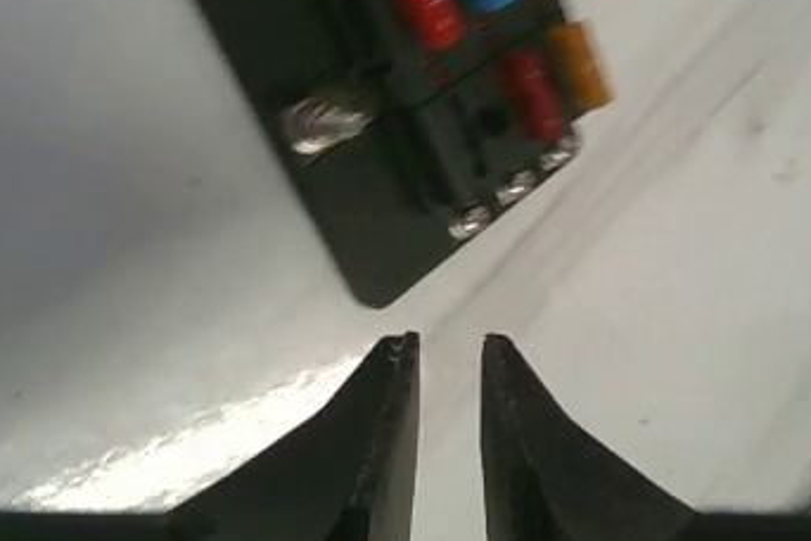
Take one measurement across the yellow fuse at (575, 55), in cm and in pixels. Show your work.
Real size ≈ 1.9 cm
Opposite edges: (563, 24), (596, 108)
Apparent size = √((596 - 563)² + (108 - 24)²) = 90 px
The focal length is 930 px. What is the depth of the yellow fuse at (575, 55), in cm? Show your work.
Depth = focal length × real size / apparent size = 930 × 1.9 / 90 = 19.6 cm
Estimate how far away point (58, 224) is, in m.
0.164
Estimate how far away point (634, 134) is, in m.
0.247
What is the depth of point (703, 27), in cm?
25.9
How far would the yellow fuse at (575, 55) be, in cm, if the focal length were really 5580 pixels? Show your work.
Depth = focal length × real size / apparent size = 5580 × 1.9 / 90 = 117.8 cm
